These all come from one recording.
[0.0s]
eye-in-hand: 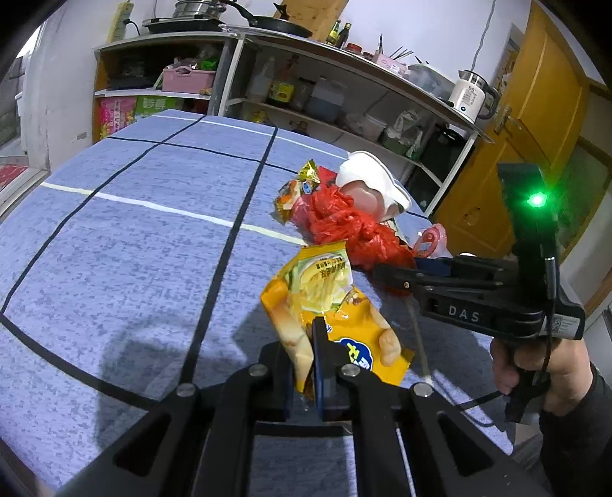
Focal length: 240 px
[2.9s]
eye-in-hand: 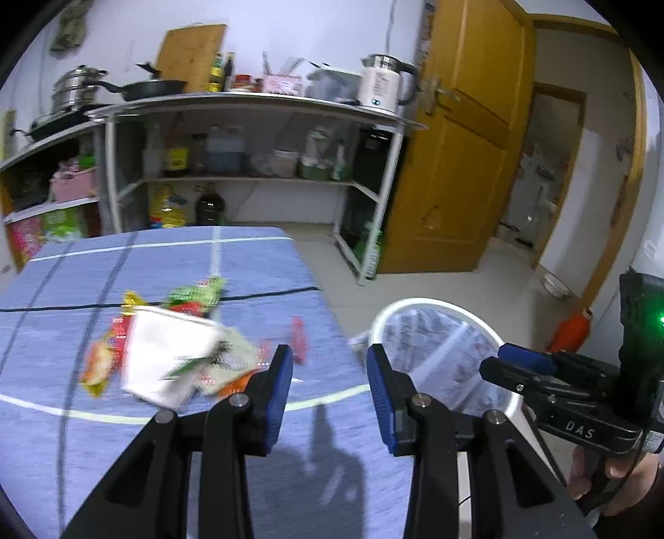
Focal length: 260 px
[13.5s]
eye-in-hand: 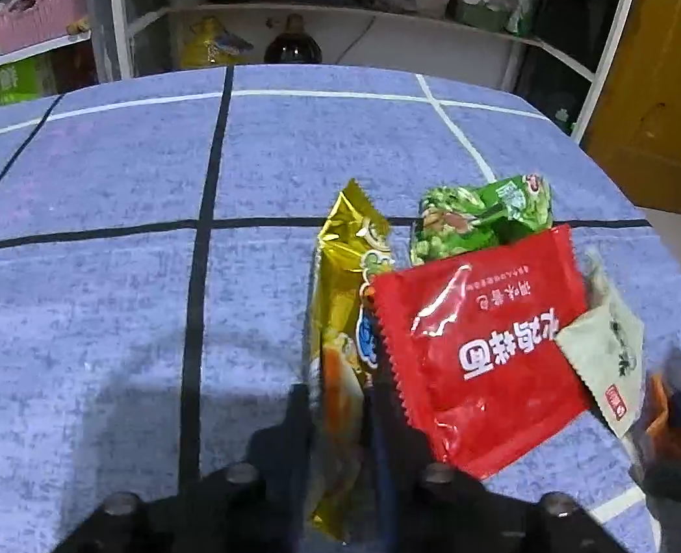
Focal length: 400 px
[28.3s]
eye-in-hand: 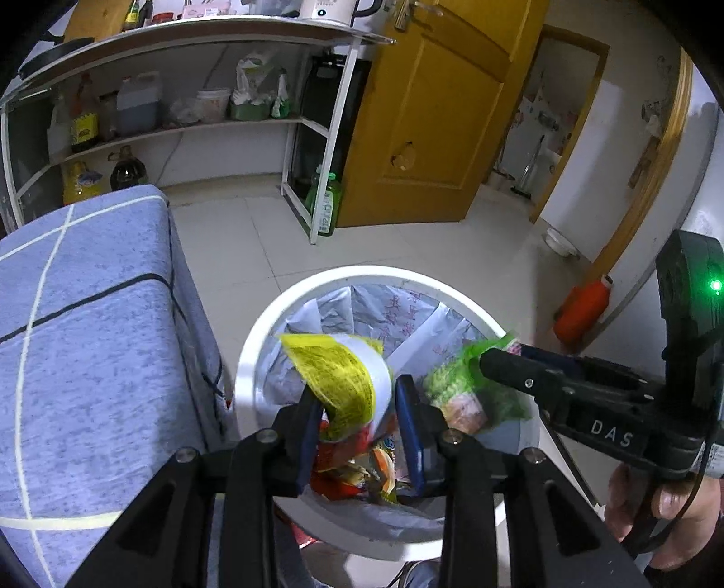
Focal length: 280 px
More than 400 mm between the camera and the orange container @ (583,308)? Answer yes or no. yes
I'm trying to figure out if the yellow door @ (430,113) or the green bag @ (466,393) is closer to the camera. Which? Measured from the camera, the closer of the yellow door @ (430,113) and the green bag @ (466,393) is the green bag.
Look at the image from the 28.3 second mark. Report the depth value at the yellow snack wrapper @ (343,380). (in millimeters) Looking through the camera, the yellow snack wrapper @ (343,380) is about 103 mm away.
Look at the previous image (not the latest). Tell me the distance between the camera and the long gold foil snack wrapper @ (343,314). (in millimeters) The long gold foil snack wrapper @ (343,314) appears at a camera distance of 127 mm.
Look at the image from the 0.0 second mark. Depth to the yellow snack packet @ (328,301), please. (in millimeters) From the lens, the yellow snack packet @ (328,301) is about 145 mm away.
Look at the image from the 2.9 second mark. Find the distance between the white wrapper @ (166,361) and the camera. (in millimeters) From where the picture was taken, the white wrapper @ (166,361) is about 159 mm away.
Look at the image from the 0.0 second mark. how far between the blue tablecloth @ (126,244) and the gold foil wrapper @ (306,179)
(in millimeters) The real-world distance between the blue tablecloth @ (126,244) and the gold foil wrapper @ (306,179) is approximately 198 mm.
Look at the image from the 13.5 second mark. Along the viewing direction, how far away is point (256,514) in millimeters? From the lens, point (256,514) is about 68 mm away.
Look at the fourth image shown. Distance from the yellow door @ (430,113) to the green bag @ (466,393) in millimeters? The green bag @ (466,393) and the yellow door @ (430,113) sit about 1050 mm from each other.
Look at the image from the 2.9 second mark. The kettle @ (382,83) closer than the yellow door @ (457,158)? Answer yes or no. yes
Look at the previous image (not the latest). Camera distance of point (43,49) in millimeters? The camera is separated from point (43,49) by 501 mm.
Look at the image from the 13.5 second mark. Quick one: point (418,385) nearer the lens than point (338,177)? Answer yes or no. yes
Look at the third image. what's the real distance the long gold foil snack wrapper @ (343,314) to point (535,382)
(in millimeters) The straight-line distance between the long gold foil snack wrapper @ (343,314) and point (535,382) is 72 mm.
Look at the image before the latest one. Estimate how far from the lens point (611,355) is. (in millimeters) Point (611,355) lies at roughly 130 mm from the camera.
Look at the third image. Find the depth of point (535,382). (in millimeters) The depth of point (535,382) is 125 mm.
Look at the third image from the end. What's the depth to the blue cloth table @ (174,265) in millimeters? The photo places the blue cloth table @ (174,265) at a depth of 327 mm.
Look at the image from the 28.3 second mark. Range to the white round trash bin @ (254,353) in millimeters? The depth of the white round trash bin @ (254,353) is 171 mm.
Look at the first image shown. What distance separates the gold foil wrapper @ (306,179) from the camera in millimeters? In camera coordinates, the gold foil wrapper @ (306,179) has a depth of 258 mm.
